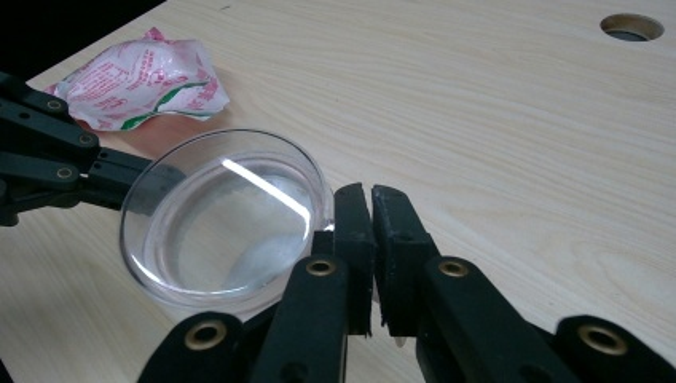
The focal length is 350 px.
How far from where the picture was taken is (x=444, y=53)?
0.339m

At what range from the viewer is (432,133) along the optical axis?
27.8cm

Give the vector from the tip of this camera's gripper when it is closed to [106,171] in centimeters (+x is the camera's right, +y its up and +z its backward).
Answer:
(-11.1, 1.5, -3.9)

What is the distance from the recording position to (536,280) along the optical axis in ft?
0.657

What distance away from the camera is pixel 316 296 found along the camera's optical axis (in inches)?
2.43

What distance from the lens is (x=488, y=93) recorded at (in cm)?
29.7

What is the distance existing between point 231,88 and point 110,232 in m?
0.175

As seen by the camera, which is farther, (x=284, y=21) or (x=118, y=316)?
(x=284, y=21)

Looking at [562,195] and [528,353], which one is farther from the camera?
[562,195]

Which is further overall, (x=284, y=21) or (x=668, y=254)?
(x=284, y=21)

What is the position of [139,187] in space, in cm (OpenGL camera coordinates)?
(-7.7, 0.1, -13.4)

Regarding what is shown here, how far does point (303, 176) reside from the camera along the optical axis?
0.460 feet

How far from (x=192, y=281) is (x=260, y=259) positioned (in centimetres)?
2.5

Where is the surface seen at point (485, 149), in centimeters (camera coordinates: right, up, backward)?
(11.2, 3.2, -26.2)

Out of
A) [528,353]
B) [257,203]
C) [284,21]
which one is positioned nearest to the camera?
[528,353]

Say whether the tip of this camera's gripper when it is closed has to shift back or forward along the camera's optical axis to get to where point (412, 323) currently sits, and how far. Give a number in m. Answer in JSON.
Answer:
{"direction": "back", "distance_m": 0.035}

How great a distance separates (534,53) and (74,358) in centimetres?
43.0

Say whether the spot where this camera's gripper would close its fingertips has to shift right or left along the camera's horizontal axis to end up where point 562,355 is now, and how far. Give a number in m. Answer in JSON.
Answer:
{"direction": "right", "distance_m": 0.028}

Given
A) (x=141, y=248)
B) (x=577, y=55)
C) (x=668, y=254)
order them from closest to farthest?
1. (x=141, y=248)
2. (x=668, y=254)
3. (x=577, y=55)

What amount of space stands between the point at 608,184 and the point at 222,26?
0.434 meters

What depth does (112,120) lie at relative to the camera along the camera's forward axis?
292 millimetres

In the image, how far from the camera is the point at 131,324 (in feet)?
0.713

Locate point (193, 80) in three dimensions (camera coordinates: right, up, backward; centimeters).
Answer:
(-12.0, 9.2, -28.8)

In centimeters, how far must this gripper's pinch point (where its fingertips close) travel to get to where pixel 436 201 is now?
14.1

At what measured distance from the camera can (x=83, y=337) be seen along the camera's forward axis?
0.710 feet

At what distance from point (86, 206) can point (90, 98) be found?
0.323ft

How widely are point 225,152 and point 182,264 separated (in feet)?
0.161
